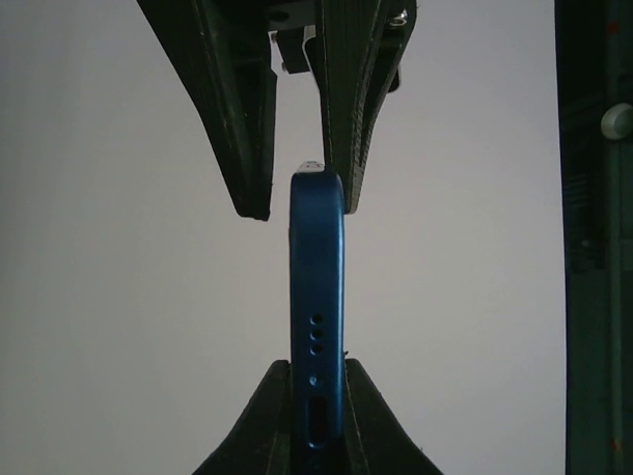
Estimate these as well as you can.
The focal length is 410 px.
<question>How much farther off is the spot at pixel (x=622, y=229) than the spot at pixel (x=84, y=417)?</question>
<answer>Around 1.359 m</answer>
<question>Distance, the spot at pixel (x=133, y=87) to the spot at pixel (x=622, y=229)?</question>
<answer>Around 2.100 m</answer>
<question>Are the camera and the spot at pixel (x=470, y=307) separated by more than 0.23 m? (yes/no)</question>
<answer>Yes</answer>
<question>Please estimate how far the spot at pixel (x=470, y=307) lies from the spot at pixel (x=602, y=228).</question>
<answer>Around 1.755 m</answer>
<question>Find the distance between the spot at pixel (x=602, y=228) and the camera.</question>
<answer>Around 1.906 m</answer>
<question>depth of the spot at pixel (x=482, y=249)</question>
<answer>Around 0.578 m</answer>
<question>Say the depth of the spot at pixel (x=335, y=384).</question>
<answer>Around 0.071 m</answer>
